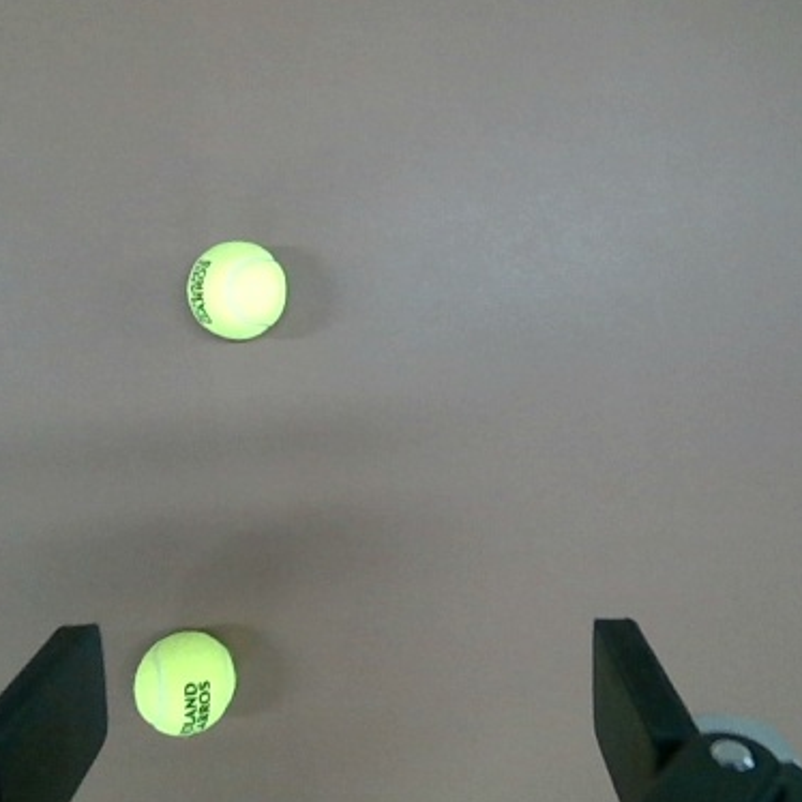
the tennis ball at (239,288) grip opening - 6.5 cm
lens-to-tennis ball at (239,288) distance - 54.2 cm
